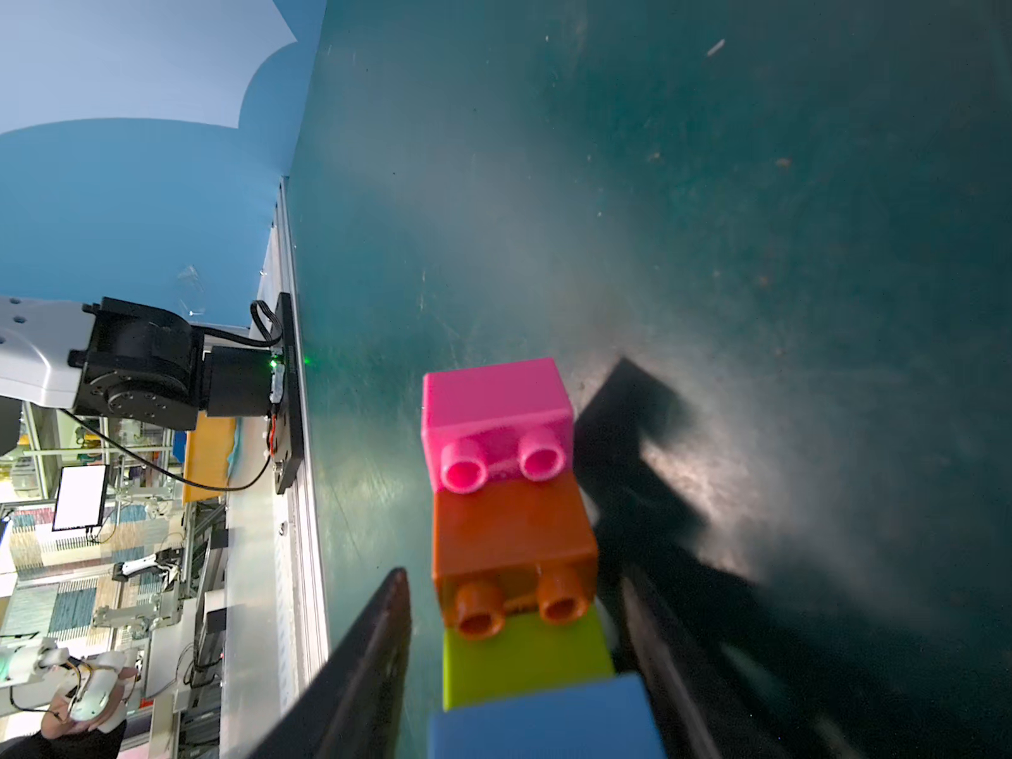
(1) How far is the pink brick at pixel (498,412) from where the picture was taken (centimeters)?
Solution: 8.3cm
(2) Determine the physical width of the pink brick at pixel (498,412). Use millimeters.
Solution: 29mm
